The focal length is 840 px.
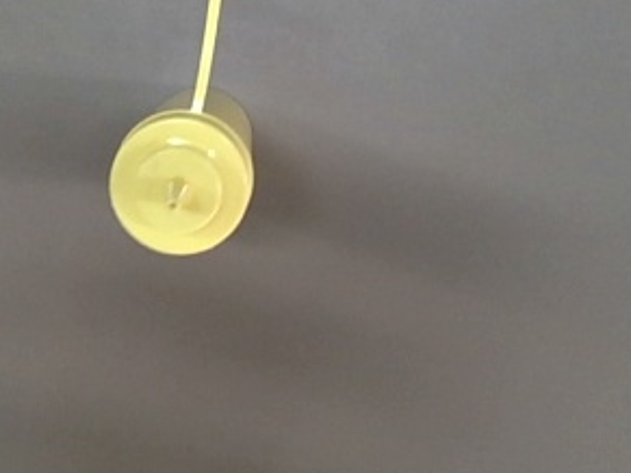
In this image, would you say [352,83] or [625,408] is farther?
[625,408]

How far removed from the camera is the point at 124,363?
549 mm

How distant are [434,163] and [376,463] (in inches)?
8.06

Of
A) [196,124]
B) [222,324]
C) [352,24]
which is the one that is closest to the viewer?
[196,124]

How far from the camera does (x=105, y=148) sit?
0.513 meters

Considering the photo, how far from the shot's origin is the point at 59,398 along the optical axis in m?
0.552

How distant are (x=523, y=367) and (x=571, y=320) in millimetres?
43

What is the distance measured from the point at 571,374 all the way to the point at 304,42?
275mm

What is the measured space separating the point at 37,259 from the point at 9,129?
8.6cm

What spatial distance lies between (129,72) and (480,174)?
226mm

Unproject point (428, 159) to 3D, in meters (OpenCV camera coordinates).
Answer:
(0.068, -0.048, 0.531)

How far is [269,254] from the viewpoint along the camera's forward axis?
0.538 meters

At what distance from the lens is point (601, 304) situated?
563 millimetres

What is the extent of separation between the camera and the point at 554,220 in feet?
1.794

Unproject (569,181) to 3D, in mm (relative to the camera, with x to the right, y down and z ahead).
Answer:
(154, -35, 541)

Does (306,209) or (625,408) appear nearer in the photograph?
(306,209)

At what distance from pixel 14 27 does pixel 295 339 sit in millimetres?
267

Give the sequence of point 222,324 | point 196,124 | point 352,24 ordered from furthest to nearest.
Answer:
point 222,324 → point 352,24 → point 196,124

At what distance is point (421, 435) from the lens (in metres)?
0.576

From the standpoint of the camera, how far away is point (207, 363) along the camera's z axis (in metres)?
0.553

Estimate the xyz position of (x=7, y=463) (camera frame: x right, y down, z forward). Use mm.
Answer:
(-212, 157, 561)

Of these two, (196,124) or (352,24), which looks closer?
(196,124)

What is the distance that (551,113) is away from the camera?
53.0cm
